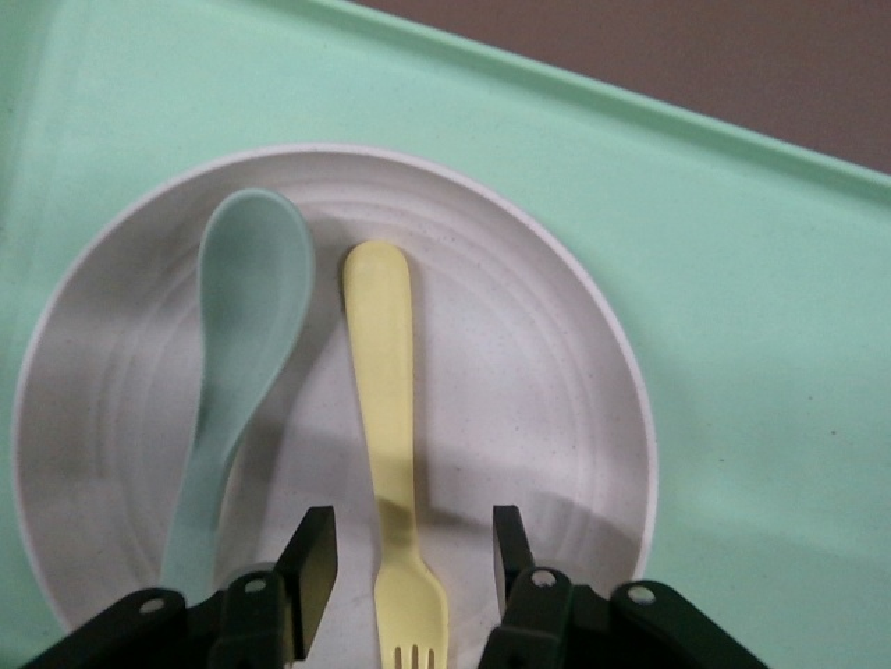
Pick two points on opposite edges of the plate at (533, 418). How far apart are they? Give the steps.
Physical size: about 19.0 cm
Edges: (16, 406), (648, 406)
Size in the image = 648 - 16 = 632 px
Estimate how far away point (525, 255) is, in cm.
16.9
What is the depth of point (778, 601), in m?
0.18
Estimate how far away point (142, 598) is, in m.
0.11
